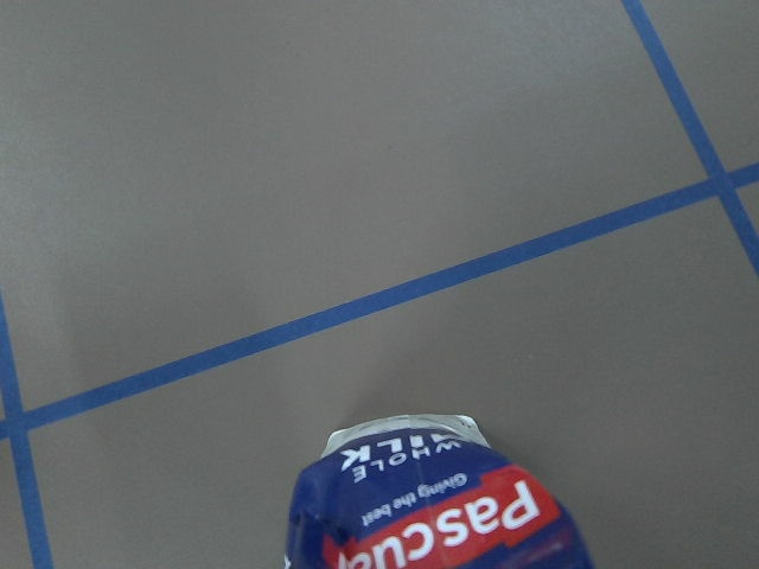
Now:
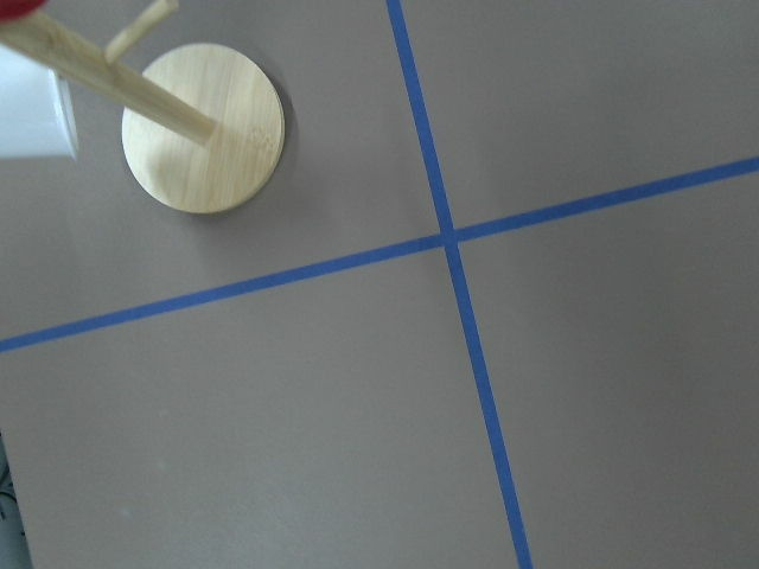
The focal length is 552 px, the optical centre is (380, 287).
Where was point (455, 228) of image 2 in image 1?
[26, 410]
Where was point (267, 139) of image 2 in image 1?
out of view
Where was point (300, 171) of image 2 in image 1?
out of view
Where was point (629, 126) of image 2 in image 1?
[243, 259]
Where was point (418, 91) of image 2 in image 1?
out of view
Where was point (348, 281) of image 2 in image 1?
out of view
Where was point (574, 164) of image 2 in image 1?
[178, 312]
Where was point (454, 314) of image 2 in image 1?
[21, 537]
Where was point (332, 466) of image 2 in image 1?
out of view
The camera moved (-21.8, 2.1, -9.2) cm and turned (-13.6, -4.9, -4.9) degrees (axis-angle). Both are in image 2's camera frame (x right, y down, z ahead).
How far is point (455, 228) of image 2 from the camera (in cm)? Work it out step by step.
Match in image 1: (26, 410)
Lens distortion: small
With the camera's turn undone = (26, 410) rotated by (13.6, 4.9, 4.9) degrees = (92, 248)
Disparity in x = 92 - 455 = -363 px
Pixels from centre = 92 - 380 = -288 px
Depth = (focal length * move right - pixels from centre * move ahead) / disparity = (552 * (-21.8) - (-288) * (-9.2)) / (-363) = (-12033.6 - 2649.6) / (-363) = -14683.2 / (-363) = 40.4 cm
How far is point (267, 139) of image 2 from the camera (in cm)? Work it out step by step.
Match in image 1: out of view, so can't triangulate
Depth: about 40.4 cm
